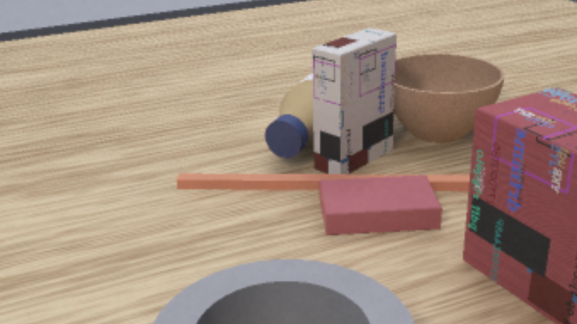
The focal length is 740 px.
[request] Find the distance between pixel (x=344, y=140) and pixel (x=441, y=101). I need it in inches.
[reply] 3.2 in.
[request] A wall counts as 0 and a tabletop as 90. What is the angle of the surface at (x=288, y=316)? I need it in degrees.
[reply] 0 deg.
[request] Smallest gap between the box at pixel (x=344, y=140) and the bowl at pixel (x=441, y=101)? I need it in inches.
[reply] 0.2 in.
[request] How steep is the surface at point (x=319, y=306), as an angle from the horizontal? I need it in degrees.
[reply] 90 deg.
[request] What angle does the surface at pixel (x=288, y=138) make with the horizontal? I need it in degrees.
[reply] 89 deg.
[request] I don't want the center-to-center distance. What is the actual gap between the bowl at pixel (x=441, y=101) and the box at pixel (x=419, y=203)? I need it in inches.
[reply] 2.7 in.
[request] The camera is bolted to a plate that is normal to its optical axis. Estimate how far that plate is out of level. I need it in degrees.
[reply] 64 deg.
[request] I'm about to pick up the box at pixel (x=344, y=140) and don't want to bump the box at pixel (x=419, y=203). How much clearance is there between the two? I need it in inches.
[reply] 1.2 in.
